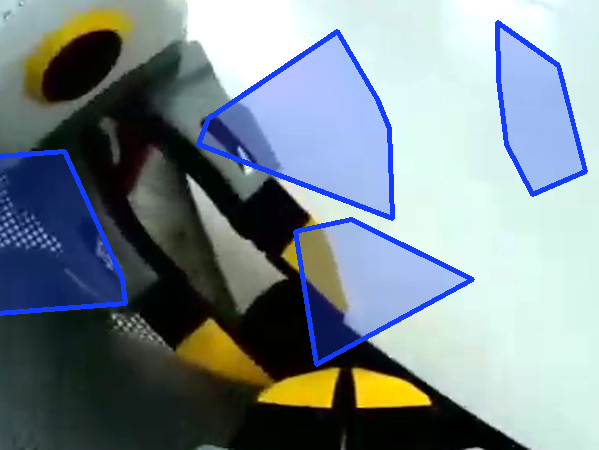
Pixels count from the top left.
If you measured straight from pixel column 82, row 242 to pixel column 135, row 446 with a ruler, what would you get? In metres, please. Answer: 0.112
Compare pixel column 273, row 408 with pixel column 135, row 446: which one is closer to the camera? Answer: pixel column 273, row 408
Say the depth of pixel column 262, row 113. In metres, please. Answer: 0.256
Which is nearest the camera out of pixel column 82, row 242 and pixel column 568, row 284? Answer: pixel column 82, row 242
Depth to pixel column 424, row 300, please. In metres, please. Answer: 0.149
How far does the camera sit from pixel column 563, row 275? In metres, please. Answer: 0.135
